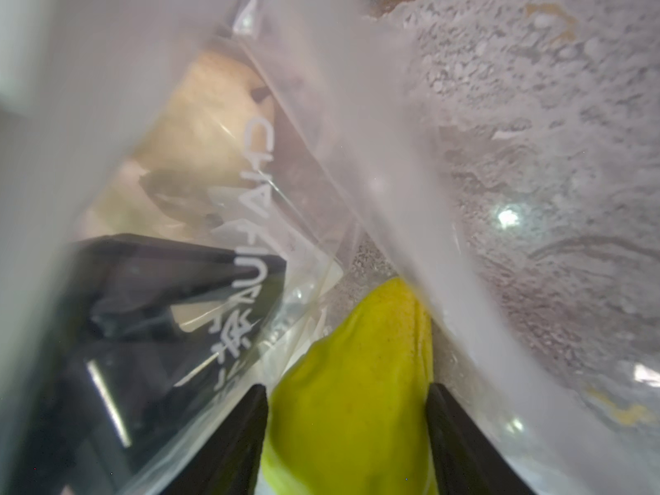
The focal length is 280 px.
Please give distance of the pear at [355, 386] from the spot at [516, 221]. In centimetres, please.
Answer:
7.4 centimetres
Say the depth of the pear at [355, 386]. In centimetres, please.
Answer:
9.1 centimetres
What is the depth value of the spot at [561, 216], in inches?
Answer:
3.3 inches
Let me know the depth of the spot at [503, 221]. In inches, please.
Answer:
3.7 inches
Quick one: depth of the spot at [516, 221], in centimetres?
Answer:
9.1 centimetres
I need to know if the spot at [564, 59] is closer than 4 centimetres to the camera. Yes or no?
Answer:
no
